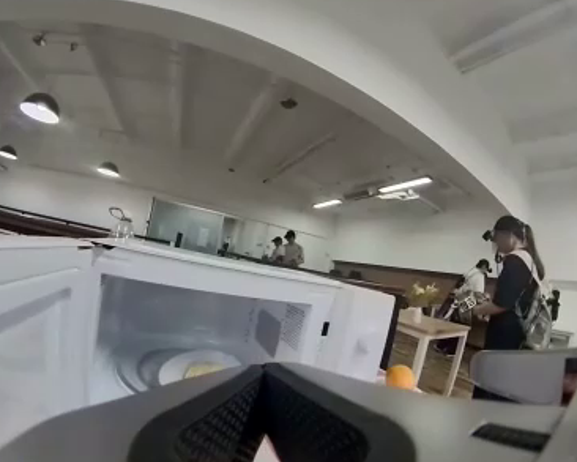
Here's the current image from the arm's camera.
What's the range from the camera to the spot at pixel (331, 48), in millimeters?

Maybe 1322 mm.

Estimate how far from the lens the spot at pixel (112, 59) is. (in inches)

It's roughly 85 in from the lens.

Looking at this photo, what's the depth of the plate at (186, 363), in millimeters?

About 341 mm.

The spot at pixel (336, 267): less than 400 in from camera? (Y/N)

Y

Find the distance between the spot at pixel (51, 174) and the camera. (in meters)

The camera is 3.39 m from the spot at pixel (51, 174).

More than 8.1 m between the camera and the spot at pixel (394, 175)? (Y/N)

N

